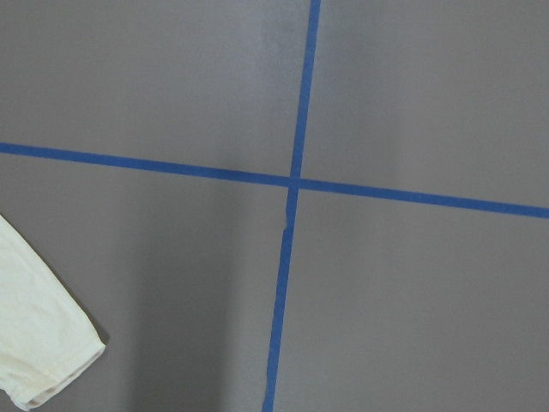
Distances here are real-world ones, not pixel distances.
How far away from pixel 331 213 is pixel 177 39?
0.233m

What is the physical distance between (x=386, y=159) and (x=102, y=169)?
0.279 meters

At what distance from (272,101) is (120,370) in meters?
0.294

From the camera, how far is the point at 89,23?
400 millimetres

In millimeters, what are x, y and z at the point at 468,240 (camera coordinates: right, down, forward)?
(188, 35, 386)

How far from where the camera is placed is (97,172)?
1.268 ft

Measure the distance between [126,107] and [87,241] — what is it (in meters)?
0.136

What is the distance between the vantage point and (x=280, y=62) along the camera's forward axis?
400 millimetres

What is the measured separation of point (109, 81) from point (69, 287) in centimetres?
20.5

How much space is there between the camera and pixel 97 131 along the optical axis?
0.390 metres

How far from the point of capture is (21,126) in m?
0.389

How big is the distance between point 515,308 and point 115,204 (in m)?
0.398

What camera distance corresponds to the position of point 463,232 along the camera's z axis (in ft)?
1.269

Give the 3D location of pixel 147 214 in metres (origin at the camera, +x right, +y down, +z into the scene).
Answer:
(-0.124, 0.009, 0.383)

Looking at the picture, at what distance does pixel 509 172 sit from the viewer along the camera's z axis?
0.393 m

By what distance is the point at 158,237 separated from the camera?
0.381 m

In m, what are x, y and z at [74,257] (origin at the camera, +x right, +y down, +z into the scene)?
(-0.192, 0.051, 0.378)

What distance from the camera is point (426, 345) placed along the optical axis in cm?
37.6
